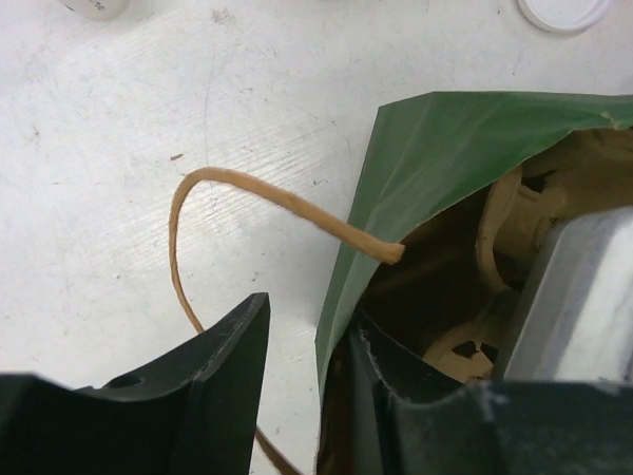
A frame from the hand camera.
Depth of the white round lid near x=555, y=20 from the viewer in inches?
It's about 14.7 inches away.

Compared with the jaws, is the white round lid near x=555, y=20 on the left or the right?
My answer: right.

